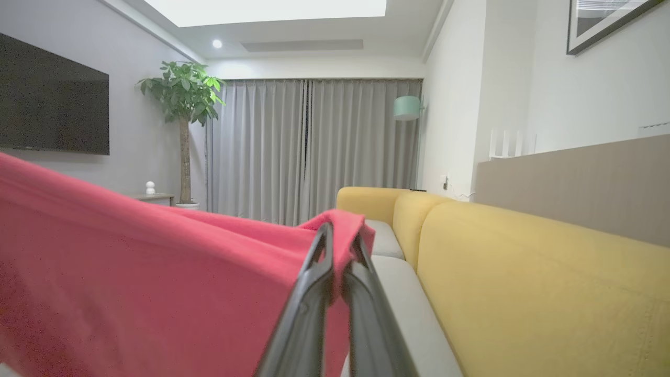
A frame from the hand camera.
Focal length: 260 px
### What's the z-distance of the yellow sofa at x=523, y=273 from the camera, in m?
Roughly 0.46 m.

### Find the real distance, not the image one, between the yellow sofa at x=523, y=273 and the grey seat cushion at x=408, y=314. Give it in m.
Looks like 0.39 m.

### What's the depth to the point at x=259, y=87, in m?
It's 3.54 m away.

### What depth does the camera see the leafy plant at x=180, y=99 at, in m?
I'd say 2.75 m.

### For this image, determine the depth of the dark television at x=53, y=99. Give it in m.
1.76 m or so.

